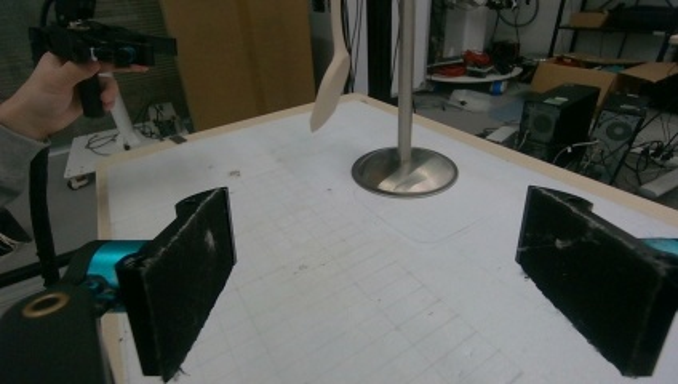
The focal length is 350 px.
The distance between the lens and the surface at 35,269 is 1.3 m.
Measured from the camera, the surface at 542,16 is 3.1 m away.
Of the surface at 192,143 and the surface at 149,16, the one sitting further away is the surface at 149,16.
Seen from the camera, the surface at 469,31 lies at a depth of 3.1 m.
Measured in 3D, the distance from the surface at 192,143 to the surface at 35,269 is 1.1 m.
